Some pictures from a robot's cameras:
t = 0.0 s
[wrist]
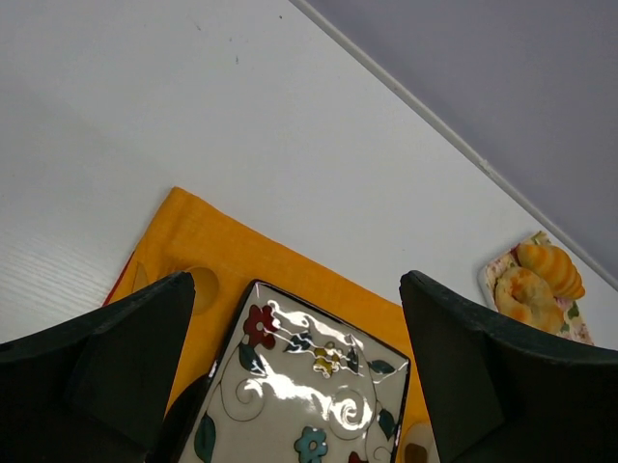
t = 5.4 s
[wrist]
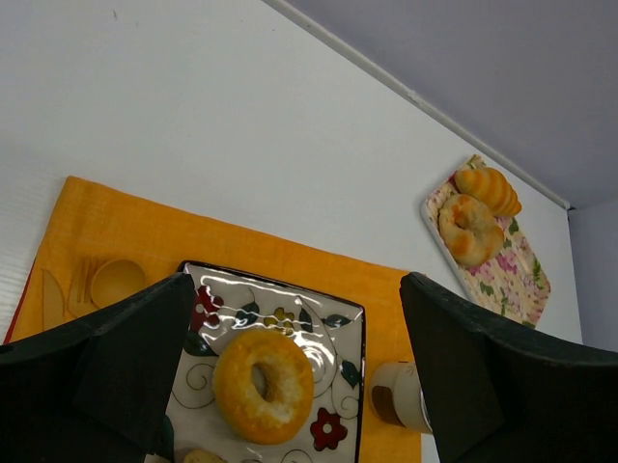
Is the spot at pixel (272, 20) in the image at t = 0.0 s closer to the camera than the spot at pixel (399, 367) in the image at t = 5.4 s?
no

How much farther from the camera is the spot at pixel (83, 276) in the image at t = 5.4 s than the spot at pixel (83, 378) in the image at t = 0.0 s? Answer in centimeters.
21.2 centimeters

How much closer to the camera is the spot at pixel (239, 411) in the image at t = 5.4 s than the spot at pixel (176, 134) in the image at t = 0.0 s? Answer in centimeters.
7.1 centimeters

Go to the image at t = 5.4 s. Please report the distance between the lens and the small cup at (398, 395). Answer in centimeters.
37.9 centimeters

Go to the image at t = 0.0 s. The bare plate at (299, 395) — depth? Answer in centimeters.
35.3 centimeters

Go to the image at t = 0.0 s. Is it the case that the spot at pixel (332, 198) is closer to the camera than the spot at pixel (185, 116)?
no

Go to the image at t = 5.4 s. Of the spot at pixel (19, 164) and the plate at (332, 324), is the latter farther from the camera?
yes

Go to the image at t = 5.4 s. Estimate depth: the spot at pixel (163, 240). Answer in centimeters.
32.9 centimeters

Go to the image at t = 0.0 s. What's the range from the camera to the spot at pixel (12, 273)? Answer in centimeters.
27.4 centimeters

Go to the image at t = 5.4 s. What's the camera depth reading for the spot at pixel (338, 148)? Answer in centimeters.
48.4 centimeters

